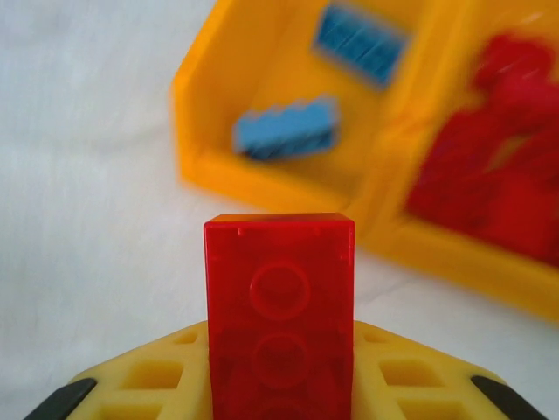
Q: Q: how far are the fingertips from the glossy red brick at 279,306 (millimeters)? Roughly is fine.
A: 31 mm.
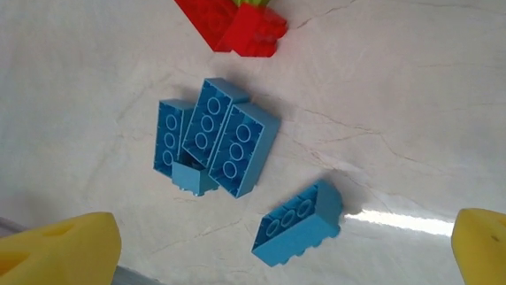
Q: Q: how far are the fingertips from the single blue brick at 298,223 (millimeters)? Roughly is fine.
A: 128 mm.
